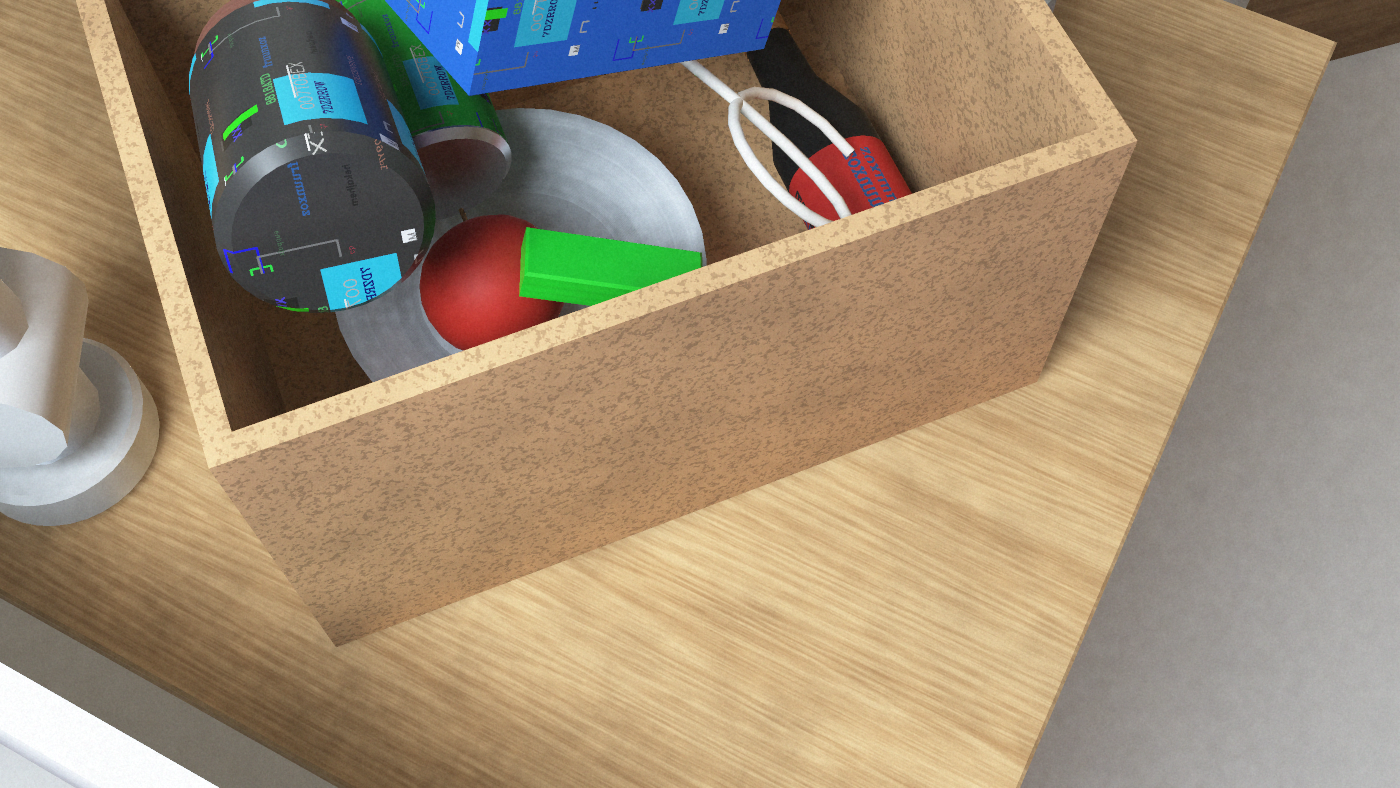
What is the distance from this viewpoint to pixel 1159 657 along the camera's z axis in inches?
61.22

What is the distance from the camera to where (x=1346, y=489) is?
163.9cm

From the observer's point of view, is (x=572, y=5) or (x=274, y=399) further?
(x=274, y=399)

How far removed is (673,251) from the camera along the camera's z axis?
28.33 inches

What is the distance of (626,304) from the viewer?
0.60 m

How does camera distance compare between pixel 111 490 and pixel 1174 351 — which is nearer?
pixel 111 490

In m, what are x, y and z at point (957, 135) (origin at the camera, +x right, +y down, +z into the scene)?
(0.134, -0.135, 0.791)

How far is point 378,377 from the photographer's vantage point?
29.30 inches

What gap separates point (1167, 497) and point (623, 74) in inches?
37.29

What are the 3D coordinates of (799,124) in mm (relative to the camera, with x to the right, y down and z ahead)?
(55, -150, 844)

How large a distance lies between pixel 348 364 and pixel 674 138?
236mm

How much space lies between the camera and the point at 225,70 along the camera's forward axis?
2.083ft

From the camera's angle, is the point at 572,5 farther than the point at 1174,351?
No

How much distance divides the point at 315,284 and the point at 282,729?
252 mm

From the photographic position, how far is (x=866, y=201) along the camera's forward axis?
0.81 meters

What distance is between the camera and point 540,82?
666mm

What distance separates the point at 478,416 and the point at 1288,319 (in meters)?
1.36
